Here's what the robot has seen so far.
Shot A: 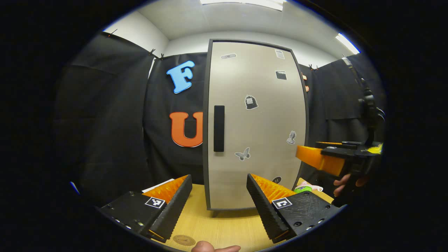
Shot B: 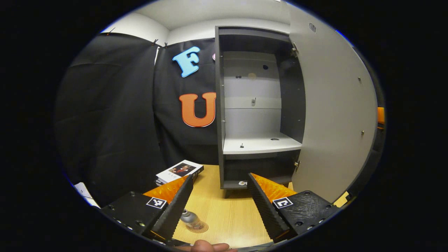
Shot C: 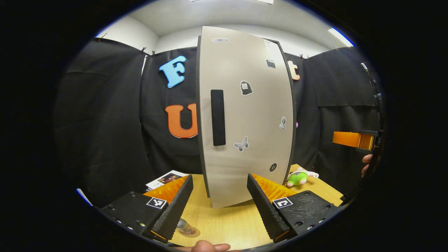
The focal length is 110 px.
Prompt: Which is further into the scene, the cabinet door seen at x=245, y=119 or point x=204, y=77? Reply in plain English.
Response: Of the two, the cabinet door seen at x=245, y=119 and point x=204, y=77, the farther is the cabinet door seen at x=245, y=119.

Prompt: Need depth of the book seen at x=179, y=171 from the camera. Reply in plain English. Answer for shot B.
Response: The distance between the lens and the book seen at x=179, y=171 is 57.6 cm.

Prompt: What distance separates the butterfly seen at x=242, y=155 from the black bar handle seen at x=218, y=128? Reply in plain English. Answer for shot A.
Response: The estimated distance from the black bar handle seen at x=218, y=128 to the butterfly seen at x=242, y=155 is 12.4 cm.

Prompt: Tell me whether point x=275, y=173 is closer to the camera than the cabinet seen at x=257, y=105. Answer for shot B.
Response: yes

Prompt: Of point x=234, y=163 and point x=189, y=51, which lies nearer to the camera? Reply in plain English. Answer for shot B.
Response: Of point x=234, y=163 and point x=189, y=51, the camera is closer to point x=234, y=163.

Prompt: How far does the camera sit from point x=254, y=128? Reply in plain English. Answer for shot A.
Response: The distance from the camera to point x=254, y=128 is 34.0 cm.

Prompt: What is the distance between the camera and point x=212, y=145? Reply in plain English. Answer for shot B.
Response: In camera coordinates, point x=212, y=145 has a depth of 87.7 cm.

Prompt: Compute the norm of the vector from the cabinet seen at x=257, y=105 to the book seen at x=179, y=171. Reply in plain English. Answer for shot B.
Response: The vector from the cabinet seen at x=257, y=105 to the book seen at x=179, y=171 has a length of 63.9 cm.

